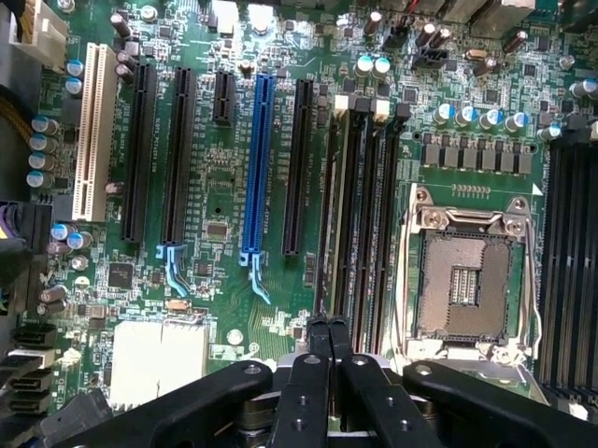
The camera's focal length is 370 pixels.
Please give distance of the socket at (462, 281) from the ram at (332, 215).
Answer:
My estimate is 81 millimetres.
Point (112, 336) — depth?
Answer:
Depth: 191 millimetres.
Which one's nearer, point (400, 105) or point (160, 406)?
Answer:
Point (160, 406) is nearer.
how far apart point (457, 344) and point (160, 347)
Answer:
Approximately 157 millimetres.
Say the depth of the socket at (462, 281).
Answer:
Around 200 millimetres.
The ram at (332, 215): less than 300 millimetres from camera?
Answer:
yes
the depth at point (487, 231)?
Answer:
Somewhere near 201 millimetres.
